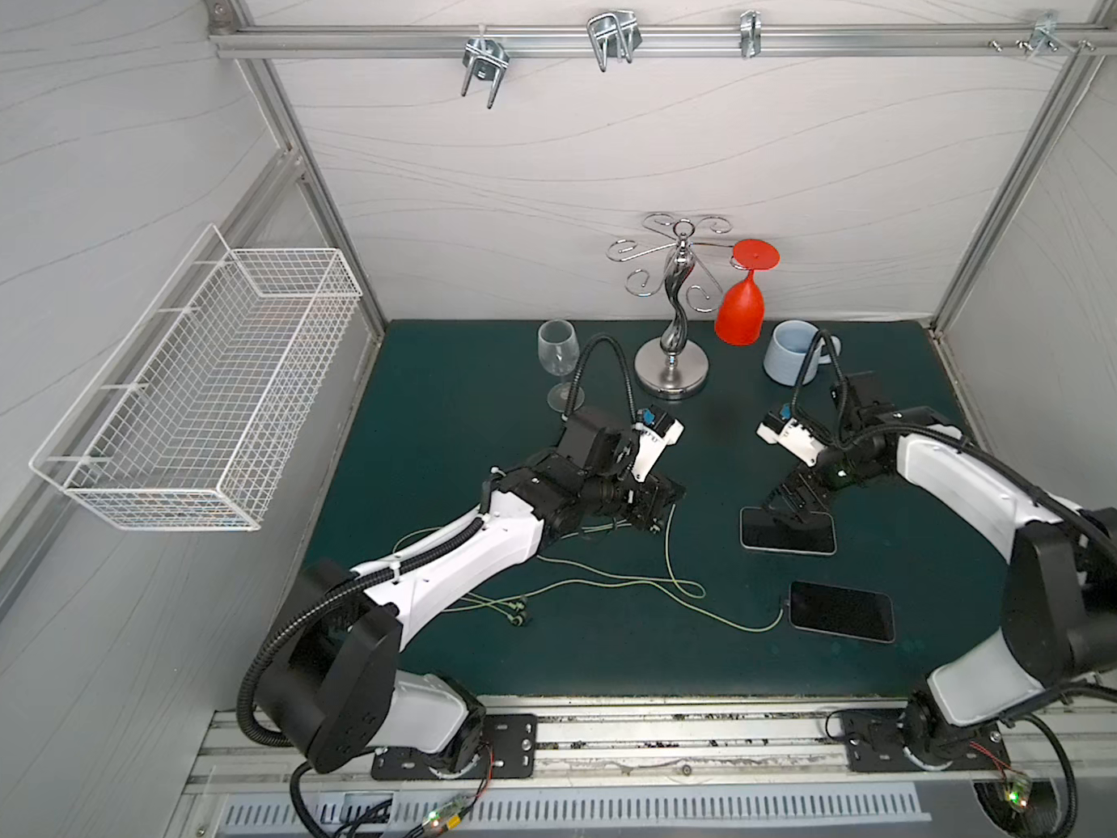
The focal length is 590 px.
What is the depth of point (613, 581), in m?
0.892
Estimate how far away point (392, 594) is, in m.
0.455
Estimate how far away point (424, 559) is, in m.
0.482
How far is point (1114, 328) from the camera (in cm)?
82.9
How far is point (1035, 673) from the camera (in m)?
0.482
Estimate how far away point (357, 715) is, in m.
0.425
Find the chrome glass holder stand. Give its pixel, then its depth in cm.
(675, 366), 115.2 cm
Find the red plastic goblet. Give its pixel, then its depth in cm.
(739, 320), 99.8 cm
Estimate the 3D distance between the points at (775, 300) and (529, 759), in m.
0.887
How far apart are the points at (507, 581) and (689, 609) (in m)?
0.276
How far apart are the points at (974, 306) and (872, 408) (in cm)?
62.8
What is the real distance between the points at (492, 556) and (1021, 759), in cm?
73.7
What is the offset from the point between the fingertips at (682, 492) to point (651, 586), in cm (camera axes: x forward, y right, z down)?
6.9, -4.1, 15.4
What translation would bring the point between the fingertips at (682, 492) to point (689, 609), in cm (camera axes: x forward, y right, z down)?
5.3, 1.4, 18.3
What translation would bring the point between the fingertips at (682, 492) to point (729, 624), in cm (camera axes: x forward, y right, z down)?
3.5, 7.0, 19.7
